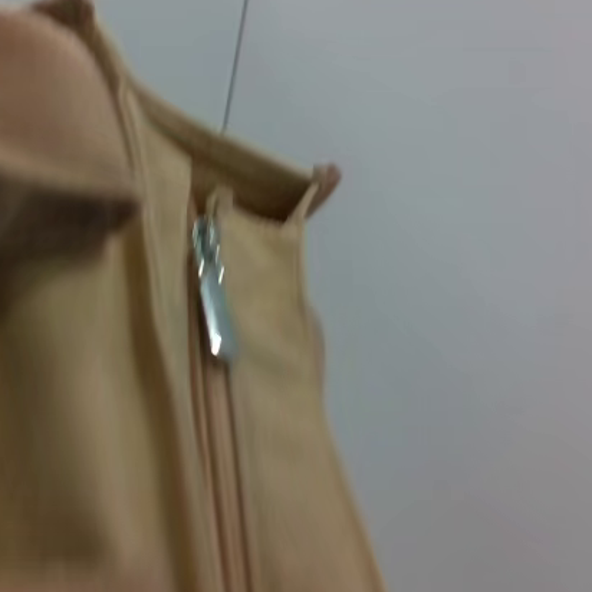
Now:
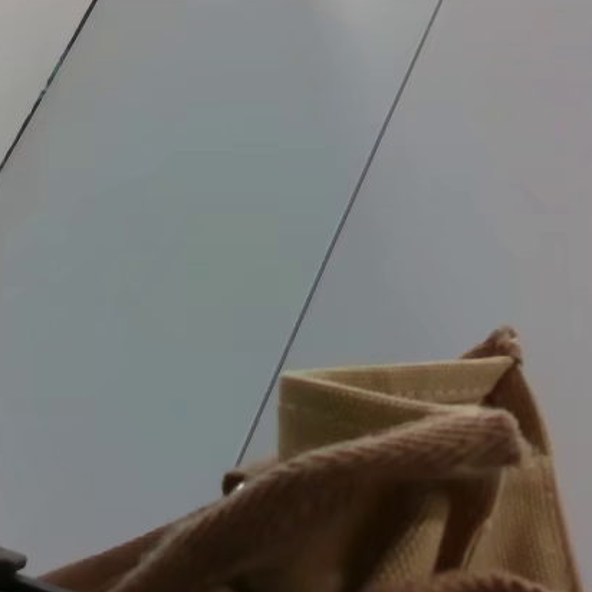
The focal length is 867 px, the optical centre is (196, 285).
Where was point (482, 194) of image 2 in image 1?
[341, 15]
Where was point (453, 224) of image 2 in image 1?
[322, 51]
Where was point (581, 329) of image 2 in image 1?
[451, 116]
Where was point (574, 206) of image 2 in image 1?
[424, 3]
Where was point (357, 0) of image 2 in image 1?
out of view
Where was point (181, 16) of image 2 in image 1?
out of view
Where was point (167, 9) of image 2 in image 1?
out of view
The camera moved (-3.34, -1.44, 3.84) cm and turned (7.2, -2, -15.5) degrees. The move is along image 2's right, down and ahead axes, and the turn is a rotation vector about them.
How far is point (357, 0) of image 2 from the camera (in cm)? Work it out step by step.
Same point in image 1: out of view, so can't triangulate
Depth by eye ≈ 76.2 cm
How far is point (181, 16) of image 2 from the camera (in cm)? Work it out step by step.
Same point in image 1: out of view, so can't triangulate
Depth by eye ≈ 87.4 cm
